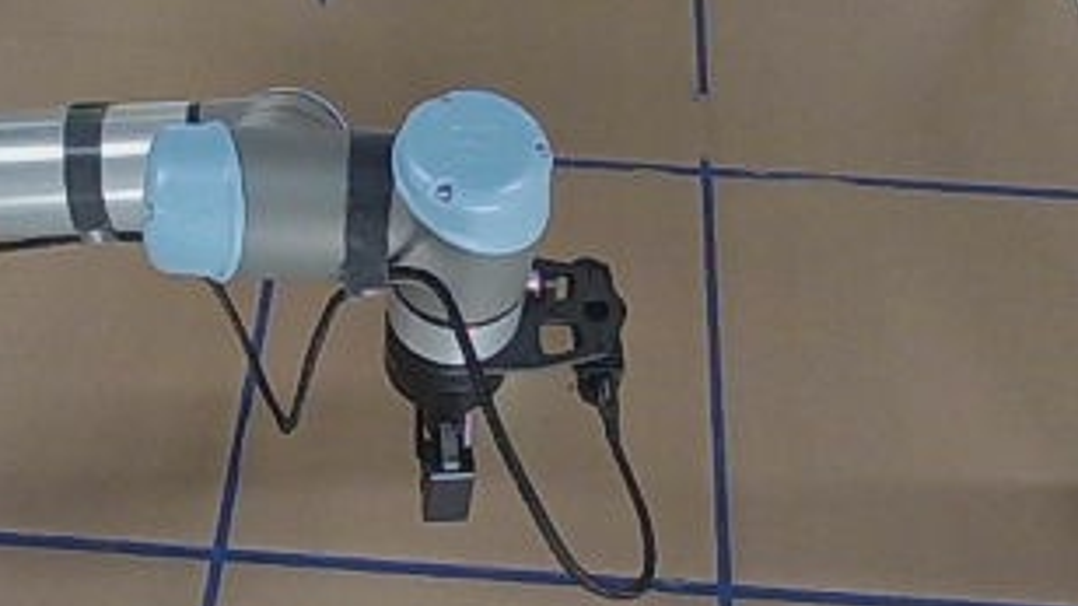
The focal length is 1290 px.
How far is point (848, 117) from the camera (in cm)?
128.0
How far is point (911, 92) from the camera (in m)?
1.302
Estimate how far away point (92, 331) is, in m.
1.141
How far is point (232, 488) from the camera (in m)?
1.058
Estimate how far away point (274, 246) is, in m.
0.611
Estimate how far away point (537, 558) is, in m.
1.025
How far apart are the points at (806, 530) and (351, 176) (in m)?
0.605
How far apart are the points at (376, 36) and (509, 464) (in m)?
0.495
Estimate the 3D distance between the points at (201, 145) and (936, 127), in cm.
88.3
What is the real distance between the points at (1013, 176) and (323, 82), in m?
0.677
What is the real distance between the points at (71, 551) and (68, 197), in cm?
42.2
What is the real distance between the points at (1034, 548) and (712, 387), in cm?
27.9
